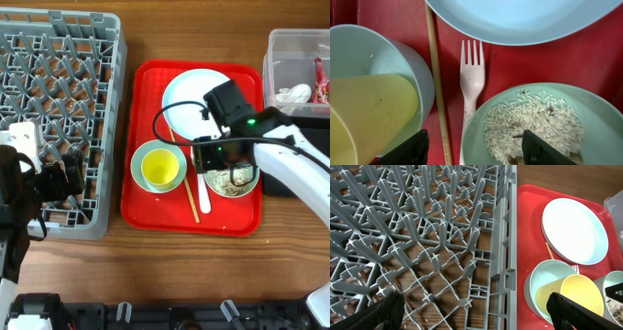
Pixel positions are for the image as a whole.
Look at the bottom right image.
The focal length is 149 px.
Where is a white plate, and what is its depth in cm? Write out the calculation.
Position in the image: (574, 231)
Edges: (547, 205), (602, 260)
Size in pixels = √((602 - 547)² + (260 - 205)²) = 78 px
True size ≈ 18.4 cm
Depth = focal length · true size / size in pixels = 149 · 18.4 / 78 = 35.1 cm
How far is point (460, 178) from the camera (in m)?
0.359
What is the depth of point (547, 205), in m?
0.406
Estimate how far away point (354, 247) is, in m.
0.185
